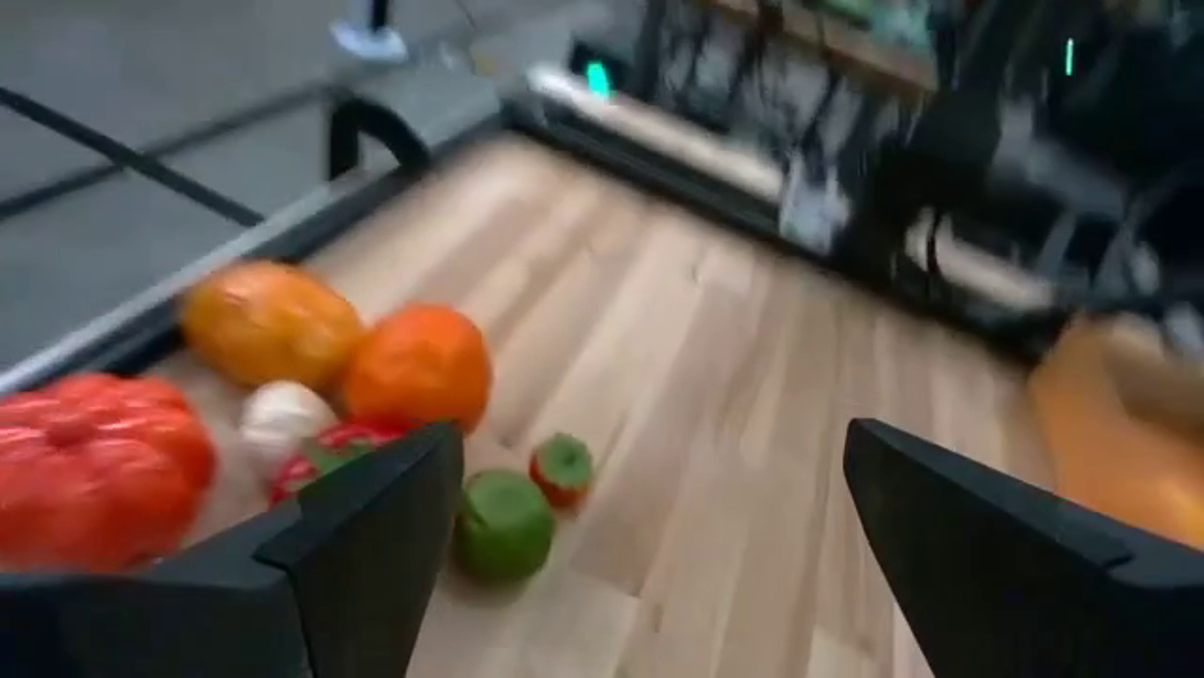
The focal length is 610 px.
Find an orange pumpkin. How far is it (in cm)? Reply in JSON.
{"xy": [273, 328], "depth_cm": 28.9}
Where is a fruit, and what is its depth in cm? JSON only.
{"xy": [420, 373], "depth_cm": 28.4}
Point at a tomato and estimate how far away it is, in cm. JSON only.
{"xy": [106, 449], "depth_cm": 22.1}
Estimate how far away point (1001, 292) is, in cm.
61.6
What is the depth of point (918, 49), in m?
1.438
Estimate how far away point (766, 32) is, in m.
1.389
